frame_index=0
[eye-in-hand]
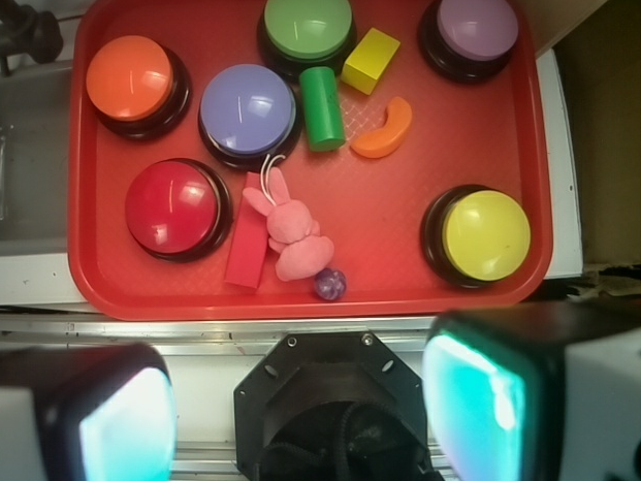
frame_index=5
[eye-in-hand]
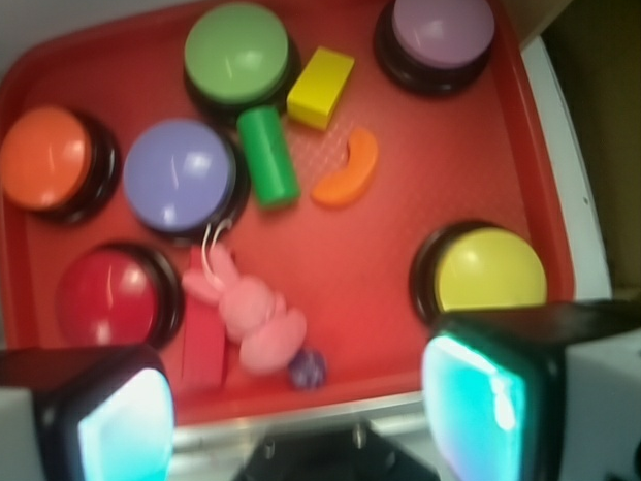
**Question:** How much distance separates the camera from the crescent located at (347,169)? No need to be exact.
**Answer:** The camera is 9 in from the crescent located at (347,169).

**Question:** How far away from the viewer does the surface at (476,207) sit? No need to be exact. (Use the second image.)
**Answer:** That's 10 in.

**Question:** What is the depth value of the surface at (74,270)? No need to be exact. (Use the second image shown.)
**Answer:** That's 8 in.

